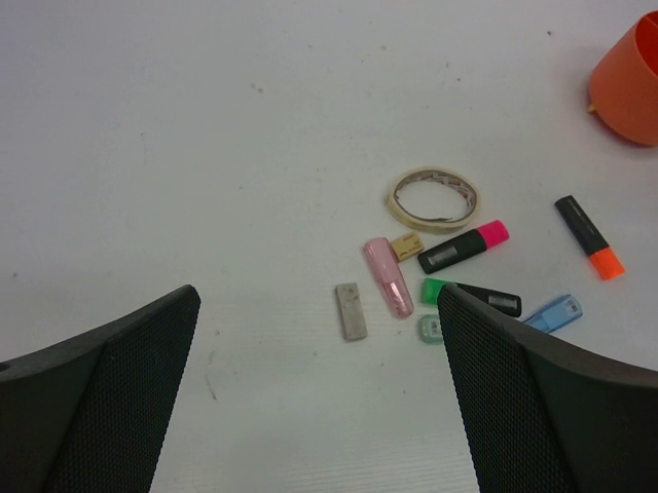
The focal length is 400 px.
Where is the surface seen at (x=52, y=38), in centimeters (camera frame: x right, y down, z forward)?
(-32.8, -24.5, 46.1)

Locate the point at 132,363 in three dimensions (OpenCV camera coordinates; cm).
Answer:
(-5.3, 2.9, 10.3)

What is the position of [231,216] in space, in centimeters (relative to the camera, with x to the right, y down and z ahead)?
(-10.7, -3.4, 41.3)

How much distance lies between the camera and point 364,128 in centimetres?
47.6

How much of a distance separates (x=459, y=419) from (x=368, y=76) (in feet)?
1.340

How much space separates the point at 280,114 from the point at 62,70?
0.249 metres

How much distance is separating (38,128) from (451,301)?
47.4 centimetres

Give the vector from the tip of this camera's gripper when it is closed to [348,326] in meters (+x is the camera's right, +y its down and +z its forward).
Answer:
(0.020, 0.048, 0.232)

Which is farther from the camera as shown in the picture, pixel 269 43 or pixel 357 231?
pixel 269 43

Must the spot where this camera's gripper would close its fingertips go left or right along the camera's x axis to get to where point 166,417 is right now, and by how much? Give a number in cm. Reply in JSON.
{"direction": "left", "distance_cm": 4.5}

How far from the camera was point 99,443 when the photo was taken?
0.089 metres

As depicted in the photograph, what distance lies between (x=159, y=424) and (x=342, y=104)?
436mm

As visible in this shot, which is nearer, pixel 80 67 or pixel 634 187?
pixel 80 67

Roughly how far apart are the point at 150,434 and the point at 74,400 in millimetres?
40

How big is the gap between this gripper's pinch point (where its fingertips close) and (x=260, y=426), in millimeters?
245

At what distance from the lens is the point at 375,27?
540 mm

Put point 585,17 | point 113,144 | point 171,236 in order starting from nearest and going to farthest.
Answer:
point 171,236 → point 113,144 → point 585,17

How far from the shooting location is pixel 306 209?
42.8cm

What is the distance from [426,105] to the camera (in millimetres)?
503

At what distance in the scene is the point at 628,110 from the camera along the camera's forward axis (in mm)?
480

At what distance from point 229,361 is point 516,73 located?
520 mm

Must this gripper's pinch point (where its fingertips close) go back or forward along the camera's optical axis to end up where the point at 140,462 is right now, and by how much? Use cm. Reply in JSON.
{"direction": "back", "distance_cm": 4.1}

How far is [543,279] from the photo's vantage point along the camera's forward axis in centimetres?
43.8

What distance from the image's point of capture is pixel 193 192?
41.7cm

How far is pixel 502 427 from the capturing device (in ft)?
0.319

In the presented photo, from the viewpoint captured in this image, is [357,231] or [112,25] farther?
[112,25]

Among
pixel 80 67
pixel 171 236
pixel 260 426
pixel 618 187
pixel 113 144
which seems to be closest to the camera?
pixel 260 426
